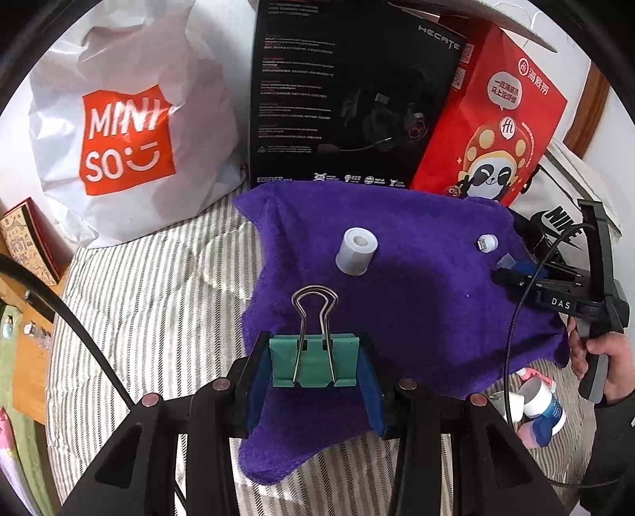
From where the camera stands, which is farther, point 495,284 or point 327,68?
point 495,284

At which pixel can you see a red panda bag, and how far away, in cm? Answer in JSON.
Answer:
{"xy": [491, 131], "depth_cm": 20.4}

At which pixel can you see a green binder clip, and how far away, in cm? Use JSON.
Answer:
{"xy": [313, 365], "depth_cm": 10.8}

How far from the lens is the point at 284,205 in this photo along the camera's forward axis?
0.696 feet

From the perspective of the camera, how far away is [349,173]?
0.879 feet

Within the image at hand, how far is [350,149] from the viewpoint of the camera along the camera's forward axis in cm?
24.1

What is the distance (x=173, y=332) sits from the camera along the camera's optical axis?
0.542 feet

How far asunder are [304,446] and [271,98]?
0.276 metres

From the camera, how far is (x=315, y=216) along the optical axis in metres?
0.233

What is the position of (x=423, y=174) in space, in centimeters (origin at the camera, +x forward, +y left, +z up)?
(27.3, -14.2, 13.1)

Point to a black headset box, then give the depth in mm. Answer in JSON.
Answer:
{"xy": [349, 99], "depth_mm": 190}

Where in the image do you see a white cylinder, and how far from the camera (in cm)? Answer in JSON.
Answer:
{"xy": [356, 256], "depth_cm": 19.3}

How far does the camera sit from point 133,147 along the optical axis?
4.54 inches

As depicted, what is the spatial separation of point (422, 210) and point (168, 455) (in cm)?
30.1

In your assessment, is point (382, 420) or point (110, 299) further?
point (110, 299)

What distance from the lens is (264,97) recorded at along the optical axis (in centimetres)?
17.6

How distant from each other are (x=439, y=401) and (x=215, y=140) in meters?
0.238

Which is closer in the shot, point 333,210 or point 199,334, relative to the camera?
point 199,334

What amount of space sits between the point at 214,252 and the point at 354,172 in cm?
18.1

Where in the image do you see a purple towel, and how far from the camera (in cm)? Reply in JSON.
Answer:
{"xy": [416, 317], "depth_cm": 19.6}

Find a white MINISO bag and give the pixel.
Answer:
[123,139]

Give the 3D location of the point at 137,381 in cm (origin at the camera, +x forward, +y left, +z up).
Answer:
(13.8, 13.5, -8.1)

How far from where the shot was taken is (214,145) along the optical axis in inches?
7.21
